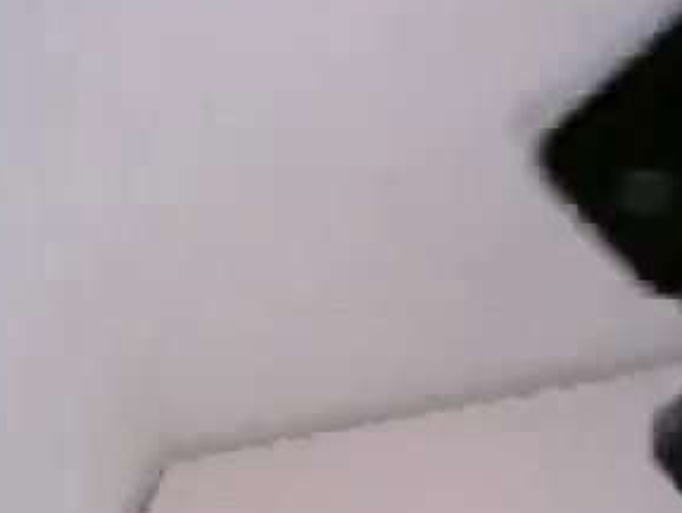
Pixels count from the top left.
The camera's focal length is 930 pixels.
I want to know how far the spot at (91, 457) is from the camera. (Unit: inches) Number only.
35.5
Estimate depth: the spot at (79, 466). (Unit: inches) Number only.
34.4
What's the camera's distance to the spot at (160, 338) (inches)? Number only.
39.3
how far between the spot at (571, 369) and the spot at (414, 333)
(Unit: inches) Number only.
6.8
